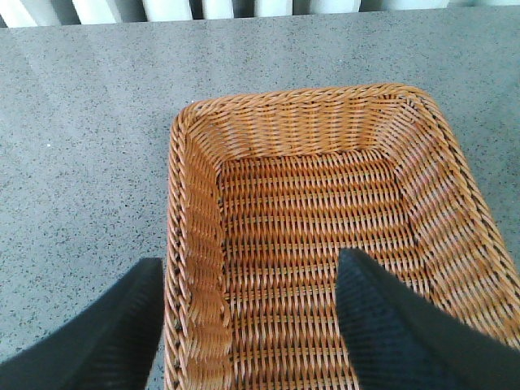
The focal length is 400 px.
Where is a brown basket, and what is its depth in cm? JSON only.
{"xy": [301, 97], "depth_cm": 37.5}
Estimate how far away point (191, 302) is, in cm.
28.5
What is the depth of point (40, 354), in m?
0.070
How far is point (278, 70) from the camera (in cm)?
49.3
